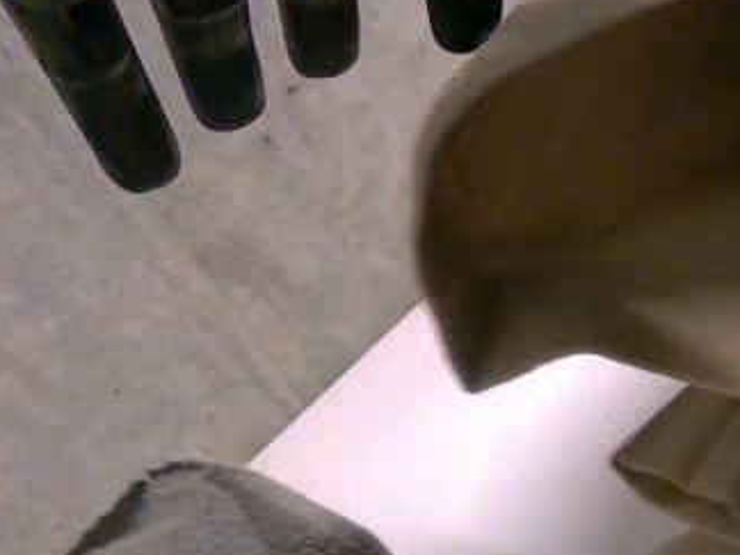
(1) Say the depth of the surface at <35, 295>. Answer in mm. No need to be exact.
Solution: 555
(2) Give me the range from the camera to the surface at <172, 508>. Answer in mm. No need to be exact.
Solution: 299
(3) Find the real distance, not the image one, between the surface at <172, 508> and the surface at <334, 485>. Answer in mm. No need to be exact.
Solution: 146
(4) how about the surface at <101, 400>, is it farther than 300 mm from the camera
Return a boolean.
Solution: true
